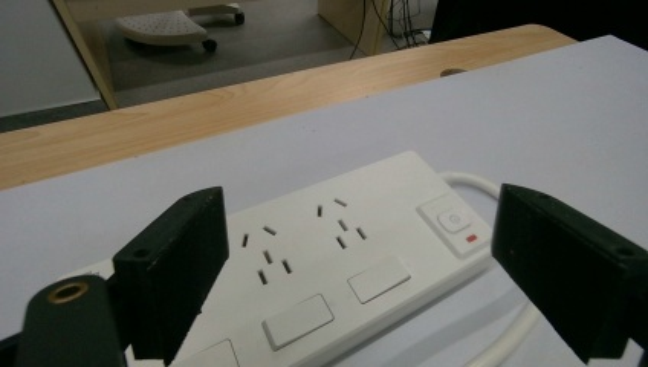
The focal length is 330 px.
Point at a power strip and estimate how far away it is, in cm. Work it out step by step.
Location: (356, 248)
Edges: (295, 193), (350, 347)
Apparent span = √((350 - 295)² + (347 - 193)²) = 164 px
Physical span ≈ 8.7 cm
Distance from the camera = focal length × physical span / apparent span = 330 × 8.7 / 164 = 17.5 cm
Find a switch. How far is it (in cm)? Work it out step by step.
Location: (306, 317)
Edges: (268, 336), (328, 306)
Apparent span = √((328 - 268)² + (336 - 306)²) = 67 px
Physical span ≈ 2.9 cm
Distance from the camera = focal length × physical span / apparent span = 330 × 2.9 / 67 = 14.3 cm
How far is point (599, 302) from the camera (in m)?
0.066
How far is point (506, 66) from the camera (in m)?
0.369
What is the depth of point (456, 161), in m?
0.261
